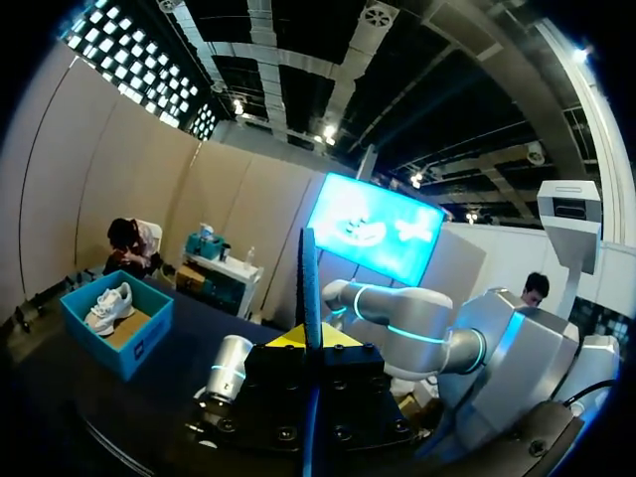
Of the surface at column 139, row 270 and the surface at column 154, row 165, the one nearer the lens is the surface at column 139, row 270.
Measured in 3D, the distance from the surface at column 241, row 133 to the surface at column 264, row 288 is 7.88m.
The camera sees the surface at column 441, row 150 at a depth of 5.34m.
The surface at column 429, row 330 is at a depth of 0.31m.
Of the surface at column 264, row 288 and the surface at column 241, row 133, the camera is farther from the surface at column 241, row 133.
Looking through the camera, the surface at column 180, row 207 is about 2.34m away.
The segment joining the surface at column 429, row 330 and the surface at column 441, row 150 has a length of 7.01m.
